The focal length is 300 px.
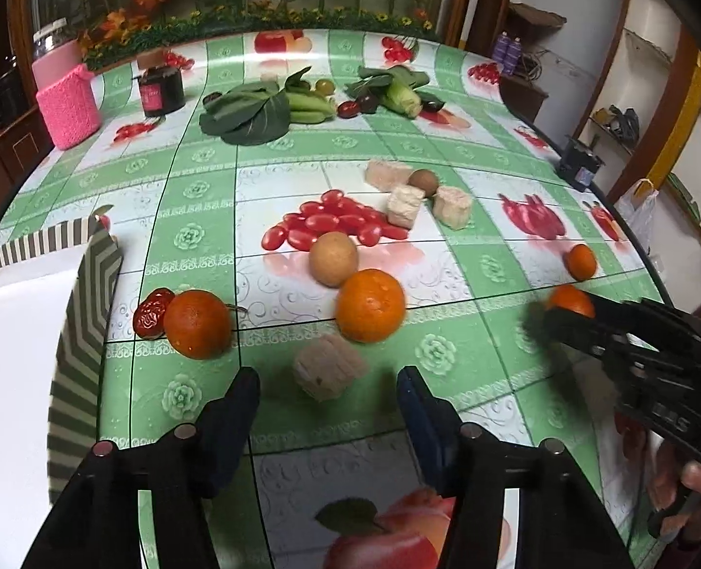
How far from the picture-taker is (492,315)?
0.546 ft

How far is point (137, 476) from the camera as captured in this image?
53mm

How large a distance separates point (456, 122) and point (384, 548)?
438mm

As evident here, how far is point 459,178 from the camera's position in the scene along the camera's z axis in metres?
0.25

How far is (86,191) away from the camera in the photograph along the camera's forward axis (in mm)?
181

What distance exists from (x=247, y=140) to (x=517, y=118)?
0.51 m

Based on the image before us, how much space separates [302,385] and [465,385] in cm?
8.2

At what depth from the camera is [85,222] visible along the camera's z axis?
0.401 ft

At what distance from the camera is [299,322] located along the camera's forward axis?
0.476 ft

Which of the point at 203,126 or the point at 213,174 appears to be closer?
the point at 213,174

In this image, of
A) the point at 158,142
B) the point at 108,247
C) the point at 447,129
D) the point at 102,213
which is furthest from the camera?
the point at 447,129

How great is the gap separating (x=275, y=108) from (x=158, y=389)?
9.61 inches

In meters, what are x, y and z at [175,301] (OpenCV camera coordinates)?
(-0.073, 0.007, 0.110)

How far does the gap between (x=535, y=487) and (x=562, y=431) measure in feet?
0.36

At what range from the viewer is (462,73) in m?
0.44

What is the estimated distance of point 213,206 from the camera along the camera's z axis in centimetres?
18.3

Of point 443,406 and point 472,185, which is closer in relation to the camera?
point 443,406

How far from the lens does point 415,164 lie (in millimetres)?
248

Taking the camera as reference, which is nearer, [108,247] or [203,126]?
[108,247]

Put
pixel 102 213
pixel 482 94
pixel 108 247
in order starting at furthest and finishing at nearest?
pixel 482 94 > pixel 102 213 > pixel 108 247

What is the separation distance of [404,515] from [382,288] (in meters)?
0.10

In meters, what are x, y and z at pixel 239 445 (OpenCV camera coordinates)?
(-0.034, 0.051, 0.080)

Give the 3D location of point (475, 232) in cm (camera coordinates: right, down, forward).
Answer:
(9.4, -3.9, 20.8)
